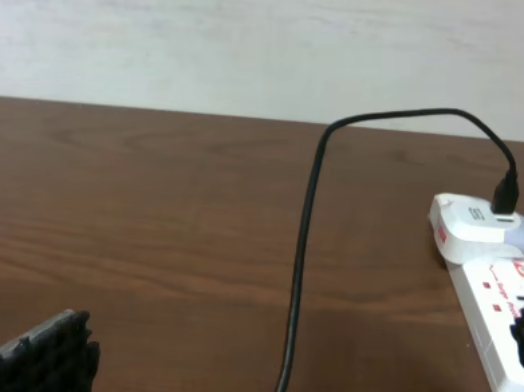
**Question:** Does the white adapter @ (x=469, y=222) sit on the left-hand side of the gripper in this picture?
**Answer:** No.

**Question:** how far do I still have to push forward to be even with the white adapter @ (x=469, y=222)
(in centimeters) Use a full sentence.
**Answer:** Moving straight along its axis, the tool tip reaches the level of the white adapter @ (x=469, y=222) after 21.8 centimetres.

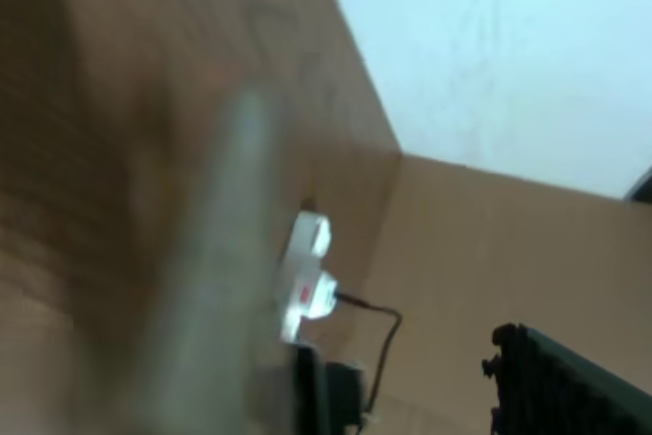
**Question:** Does the phone @ (x=214, y=274) sit on the left-hand side of the gripper in this picture?
**Answer:** Yes.

**Question:** how far do I still have to push forward to be even with the phone @ (x=214, y=274)
(in centimeters) Use a full sentence.
**Answer:** Moving straight along its axis, the tool tip reaches the level of the phone @ (x=214, y=274) after 32.7 centimetres.

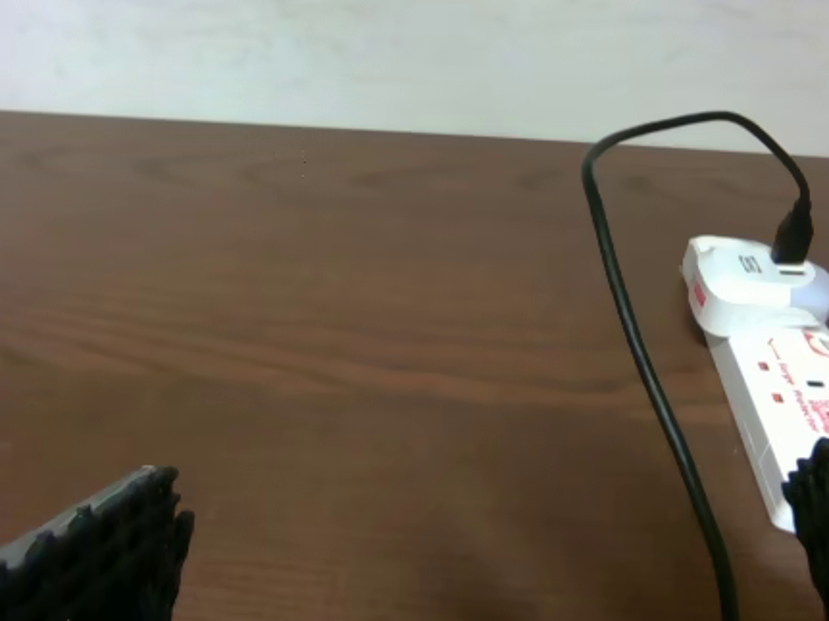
**Question:** Does the socket @ (x=812, y=395) sit on the left-hand side of the gripper in this picture?
**Answer:** No.

**Question:** how far do I still have to push forward to be even with the socket @ (x=812, y=395)
(in centimeters) Use a full sentence.
**Answer:** Moving straight along its axis, the tool tip reaches the level of the socket @ (x=812, y=395) after 18.2 centimetres.

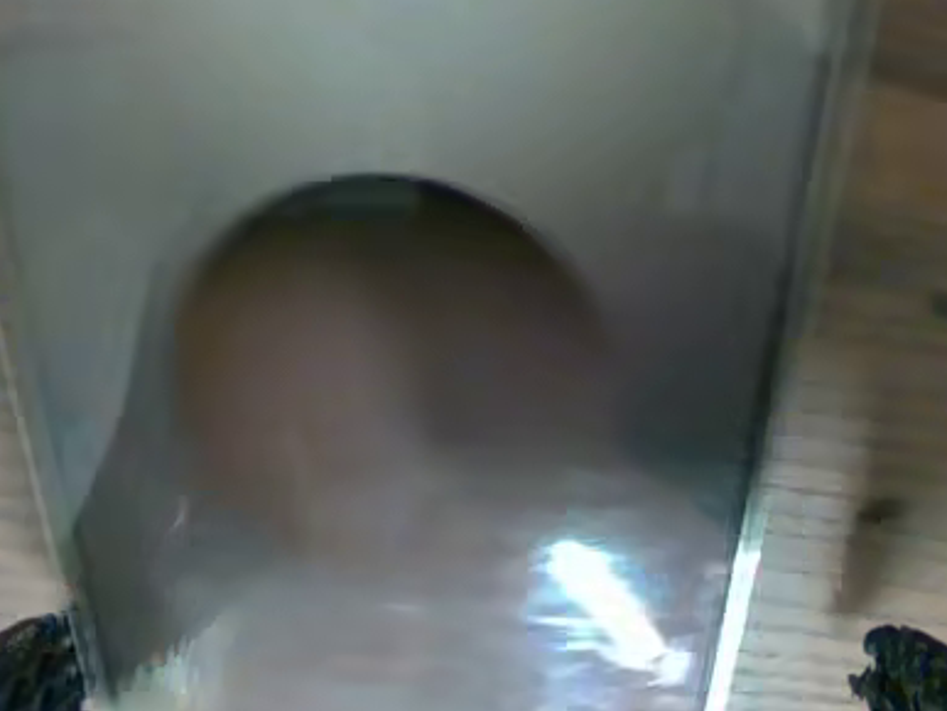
**Question:** how far do I still have to push forward to be even with the phone @ (x=415, y=437)
(in centimeters) Use a full sentence.
**Answer:** Moving straight along its axis, the tool tip reaches the level of the phone @ (x=415, y=437) after 1.0 centimetres.

